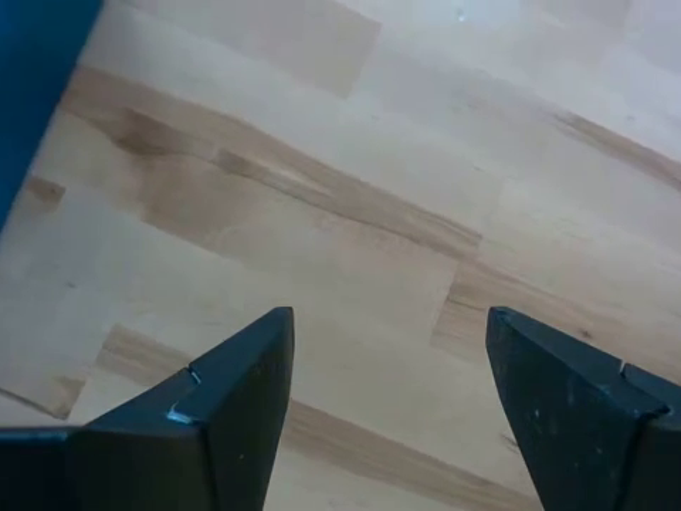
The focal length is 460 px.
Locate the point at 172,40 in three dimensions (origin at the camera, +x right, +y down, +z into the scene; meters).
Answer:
(-0.077, -0.099, 0.214)

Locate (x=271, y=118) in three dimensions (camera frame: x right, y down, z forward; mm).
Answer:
(-31, -63, 213)

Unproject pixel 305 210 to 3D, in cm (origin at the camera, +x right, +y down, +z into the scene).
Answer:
(-1.5, -2.0, 20.9)

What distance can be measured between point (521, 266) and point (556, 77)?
0.097 metres

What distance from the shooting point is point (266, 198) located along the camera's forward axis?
0.686ft

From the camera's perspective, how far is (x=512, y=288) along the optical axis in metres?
0.211

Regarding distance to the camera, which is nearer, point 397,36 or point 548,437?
point 548,437

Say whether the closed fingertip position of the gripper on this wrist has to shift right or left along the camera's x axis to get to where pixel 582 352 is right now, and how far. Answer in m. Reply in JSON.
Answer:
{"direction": "right", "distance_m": 0.027}

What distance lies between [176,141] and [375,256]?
0.103 metres

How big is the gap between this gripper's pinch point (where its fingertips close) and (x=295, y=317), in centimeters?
10.2

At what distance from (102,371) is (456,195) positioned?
172 millimetres

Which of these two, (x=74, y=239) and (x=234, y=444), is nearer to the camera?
(x=234, y=444)

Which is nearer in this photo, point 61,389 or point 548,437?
point 548,437

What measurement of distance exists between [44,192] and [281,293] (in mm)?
111

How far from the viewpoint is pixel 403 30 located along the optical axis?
0.222 m

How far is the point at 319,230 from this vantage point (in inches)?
8.22

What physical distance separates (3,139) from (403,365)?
18.4 cm

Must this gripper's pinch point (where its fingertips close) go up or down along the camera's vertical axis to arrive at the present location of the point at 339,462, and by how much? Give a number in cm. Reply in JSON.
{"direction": "down", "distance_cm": 7.0}

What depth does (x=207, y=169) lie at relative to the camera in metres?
0.209

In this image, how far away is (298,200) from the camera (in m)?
0.210

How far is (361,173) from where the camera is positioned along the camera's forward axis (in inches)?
8.39

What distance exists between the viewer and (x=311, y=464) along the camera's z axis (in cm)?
19.7

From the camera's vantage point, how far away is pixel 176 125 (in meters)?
0.210

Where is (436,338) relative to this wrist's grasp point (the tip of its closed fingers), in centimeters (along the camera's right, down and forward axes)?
(2.8, 1.9, 9.8)
